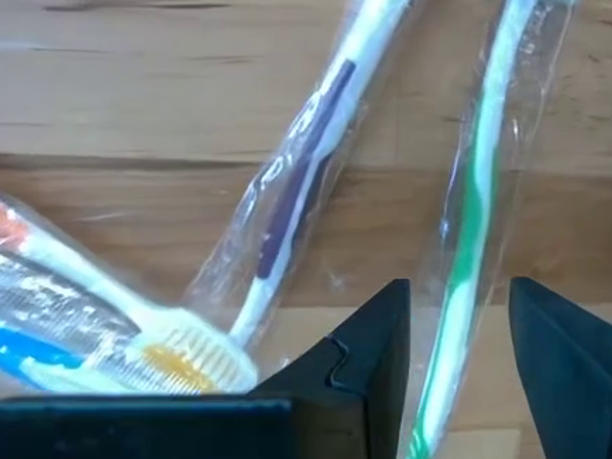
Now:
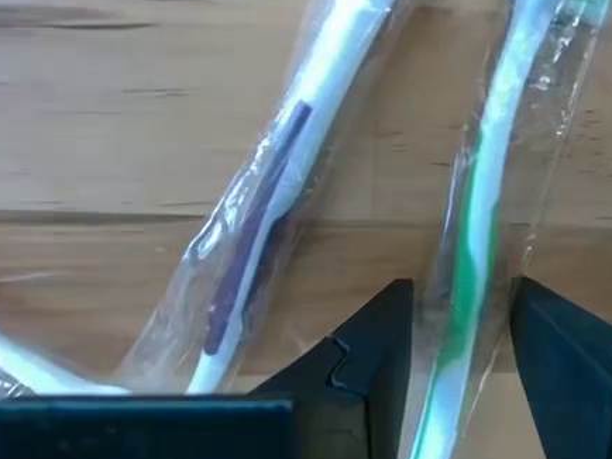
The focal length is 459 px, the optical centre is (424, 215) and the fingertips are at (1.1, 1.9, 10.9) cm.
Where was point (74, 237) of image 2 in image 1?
[151, 181]
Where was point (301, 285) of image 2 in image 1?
[336, 223]
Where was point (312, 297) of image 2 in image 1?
[346, 234]
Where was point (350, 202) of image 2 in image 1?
[378, 151]
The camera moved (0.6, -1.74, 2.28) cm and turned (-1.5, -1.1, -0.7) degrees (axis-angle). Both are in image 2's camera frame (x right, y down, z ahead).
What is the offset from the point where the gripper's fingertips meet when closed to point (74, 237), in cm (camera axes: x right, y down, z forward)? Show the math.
Match in image 1: (151, 181)
Lens distortion: small
With the camera's turn undone = (151, 181) rotated by (1.5, 1.1, 0.7) degrees = (163, 166)
Parallax in x = 163 - 74 = 89 px
Pixels from centre = 163 - 424 = -261 px
Depth = (focal length · move right - pixels from centre · move ahead) / parallax = (459 · 0.6 - (-261) · 2.28) / 89 = (275.4 - (-595.08)) / 89 = 870.48 / 89 = 9.8 cm
Right of the camera = (x - centre x) · depth / focal length = (74 - 424) · 9.8 / 459 = -7.5 cm
Down from the camera = (y - centre y) · depth / focal length = (237 - 215) · 9.8 / 459 = 0.5 cm
From the fingertips = (right, down, depth) - fingertips = (-7.5, 0.5, 9.8) - (1.1, 1.9, 10.9) = (-8.6, -1.4, -1.1) cm
Between the fingers? no
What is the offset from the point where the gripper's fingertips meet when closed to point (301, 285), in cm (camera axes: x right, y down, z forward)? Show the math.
Match in image 1: (336, 223)
Lens distortion: small
With the camera's turn undone = (336, 223) rotated by (1.5, 1.1, 0.7) degrees = (345, 210)
Parallax in y = 210 - 285 = -75 px
Pixels from centre = 210 - 215 = -5 px
Depth = (focal length · move down - pixels from centre · move ahead) / parallax = (459 · (-1.74) - (-5) · 2.28) / (-75) = (-798.66 - (-11.4)) / (-75) = -787.26 / (-75) = 10.5 cm
Right of the camera = (x - centre x) · depth / focal length = (301 - 424) · 10.5 / 459 = -2.8 cm
Down from the camera = (y - centre y) · depth / focal length = (285 - 215) · 10.5 / 459 = 1.6 cm
From the fingertips = (right, down, depth) - fingertips = (-2.8, 1.6, 10.5) - (1.1, 1.9, 10.9) = (-3.9, -0.3, -0.4) cm
Between the fingers? maybe
